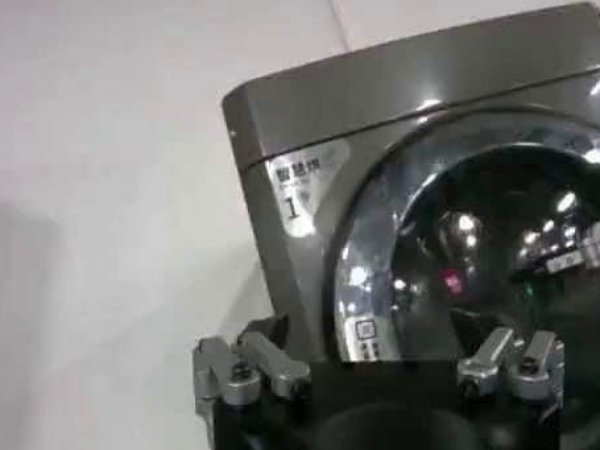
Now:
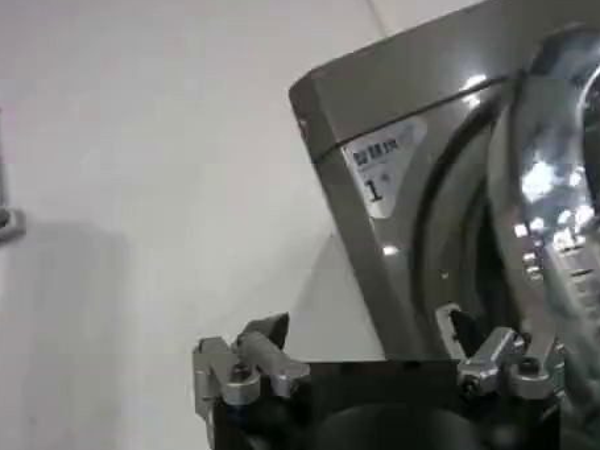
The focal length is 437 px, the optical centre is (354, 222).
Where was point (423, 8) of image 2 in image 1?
[386, 25]
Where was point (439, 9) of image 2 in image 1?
[401, 28]
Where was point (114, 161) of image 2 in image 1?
[52, 145]
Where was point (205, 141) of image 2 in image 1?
[152, 134]
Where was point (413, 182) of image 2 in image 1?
[332, 204]
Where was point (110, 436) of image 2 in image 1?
[17, 434]
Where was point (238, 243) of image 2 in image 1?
[176, 241]
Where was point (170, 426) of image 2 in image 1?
[85, 426]
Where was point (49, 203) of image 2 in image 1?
out of view
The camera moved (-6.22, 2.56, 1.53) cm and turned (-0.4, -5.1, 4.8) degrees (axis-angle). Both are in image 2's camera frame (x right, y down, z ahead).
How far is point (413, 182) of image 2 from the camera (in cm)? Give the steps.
Match in image 1: (332, 204)
Lens distortion: small
Without the rotation = (332, 204) rotated by (0.4, 5.1, -4.8) degrees = (369, 201)
Disparity in x = 369 − 413 = -44 px
Pixels from centre = 369 − 354 = 15 px
Depth = (focal length × move right − pixels from centre × move ahead) / disparity = (437 × (-6.22) − 15 × 1.53) / (-44) = (-2718.14 − 22.95) / (-44) = -2741.09 / (-44) = 62.3 cm
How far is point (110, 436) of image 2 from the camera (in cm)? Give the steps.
Match in image 1: (17, 434)
Lens distortion: small
Without the rotation = (17, 434) rotated by (0.4, 5.1, -4.8) degrees = (93, 442)
Disparity in x = 93 − 110 = -17 px
Pixels from centre = 93 − 354 = -261 px
Depth = (focal length × move right − pixels from centre × move ahead) / disparity = (437 × (-6.22) − (-261) × 1.53) / (-17) = (-2718.14 − (-399.33)) / (-17) = -2318.81 / (-17) = 136.4 cm
